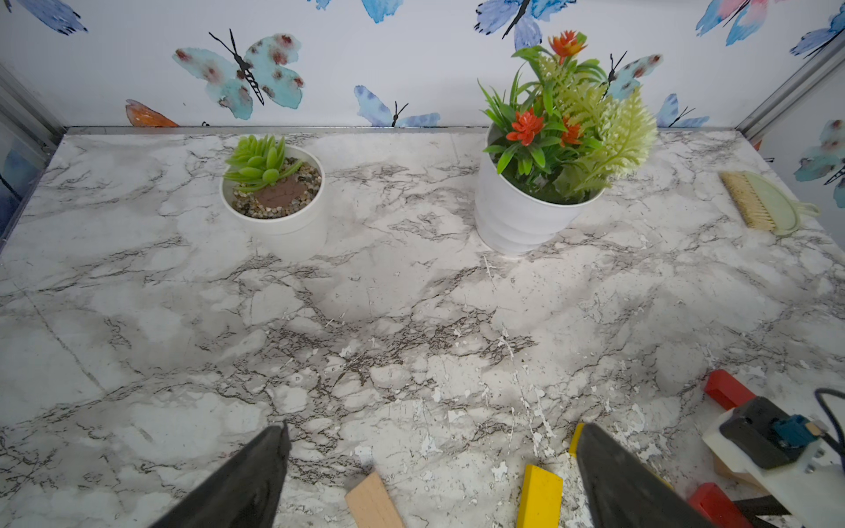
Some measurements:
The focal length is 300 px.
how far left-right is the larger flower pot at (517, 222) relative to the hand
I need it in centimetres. Right by 9.5 cm
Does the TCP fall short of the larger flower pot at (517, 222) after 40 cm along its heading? No
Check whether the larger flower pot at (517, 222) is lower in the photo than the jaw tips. No
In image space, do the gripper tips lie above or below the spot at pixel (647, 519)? Above
